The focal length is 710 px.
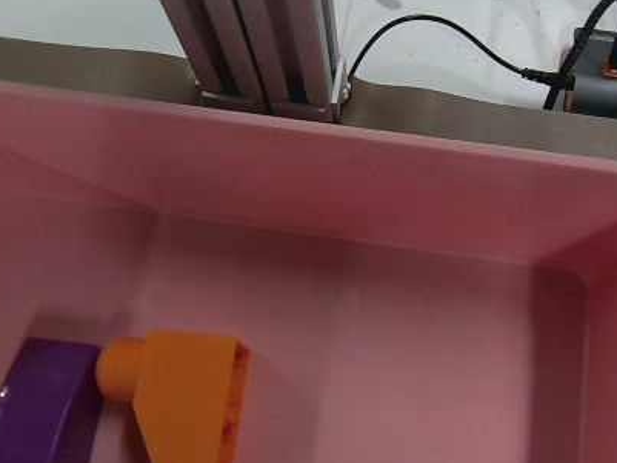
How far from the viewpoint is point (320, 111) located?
13.13 inches

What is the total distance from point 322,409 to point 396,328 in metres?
0.048

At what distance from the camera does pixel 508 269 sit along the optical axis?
0.325 m

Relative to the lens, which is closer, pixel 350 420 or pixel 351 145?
pixel 351 145

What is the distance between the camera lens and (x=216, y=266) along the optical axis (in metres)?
0.339

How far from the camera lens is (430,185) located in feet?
0.878

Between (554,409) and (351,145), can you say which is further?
(554,409)

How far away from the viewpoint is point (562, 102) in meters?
0.456

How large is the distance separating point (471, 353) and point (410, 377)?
30 mm

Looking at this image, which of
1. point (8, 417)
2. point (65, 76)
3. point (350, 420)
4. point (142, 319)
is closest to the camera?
point (8, 417)

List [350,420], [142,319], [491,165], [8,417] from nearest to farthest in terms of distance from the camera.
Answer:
1. [491,165]
2. [8,417]
3. [350,420]
4. [142,319]

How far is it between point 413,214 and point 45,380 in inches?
6.45

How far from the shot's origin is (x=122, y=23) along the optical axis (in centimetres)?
51.9

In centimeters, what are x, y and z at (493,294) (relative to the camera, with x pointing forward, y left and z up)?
(32.2, -8.5, -2.9)

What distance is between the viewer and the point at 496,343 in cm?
31.5

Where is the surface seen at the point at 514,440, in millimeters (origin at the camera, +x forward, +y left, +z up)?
(302, -88, -90)

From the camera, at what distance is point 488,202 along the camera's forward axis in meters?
0.271

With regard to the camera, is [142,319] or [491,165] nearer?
[491,165]

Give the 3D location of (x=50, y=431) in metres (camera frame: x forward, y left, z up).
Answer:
(0.287, 0.099, -0.077)

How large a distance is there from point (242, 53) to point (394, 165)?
0.089 meters

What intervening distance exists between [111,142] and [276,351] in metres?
0.115

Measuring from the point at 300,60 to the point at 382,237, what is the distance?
0.089 metres

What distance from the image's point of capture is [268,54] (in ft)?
0.978
